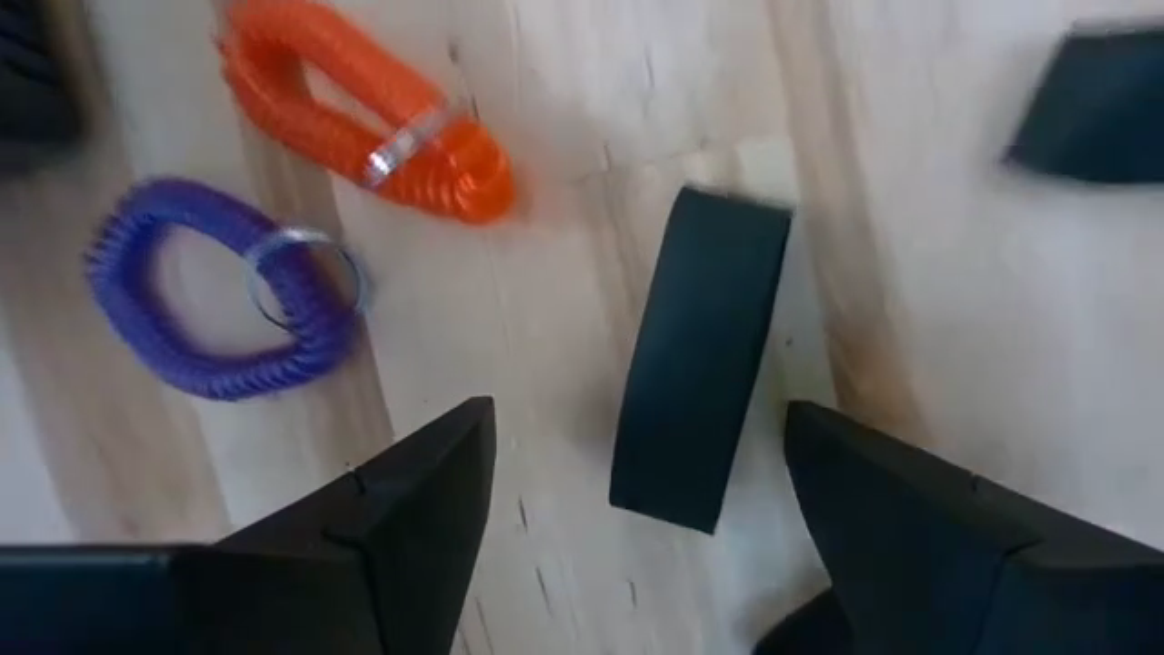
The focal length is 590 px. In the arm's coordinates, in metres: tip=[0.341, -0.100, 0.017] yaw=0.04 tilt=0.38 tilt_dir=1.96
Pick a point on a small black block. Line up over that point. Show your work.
Small black block: pixel (701, 357)
Spot straight below the gripper: (640, 435)
Gap right in the picture ~ 0.011 m
Gap up in the picture ~ 0.016 m
Picture right, in the arm's axes = (cos(yaw), sin(yaw)) = (cos(0.04), sin(0.04)) = (0.999, 0.040)
Picture up, in the arm's axes = (-sin(yaw), cos(yaw)) = (-0.040, 0.999)
Move = gap right * picture right + gap up * picture up = 0.011 * (0.999, 0.040) + 0.016 * (-0.040, 0.999) = (0.010, 0.016) m
New position = tip + move = (0.341, -0.100) + (0.010, 0.016) = (0.351, -0.084) m
Length of the move = sqrt(0.010**2 + 0.016**2) = 0.019 m
Lined up already (within 0.02 m)? 0.019 < 0.02, so yes
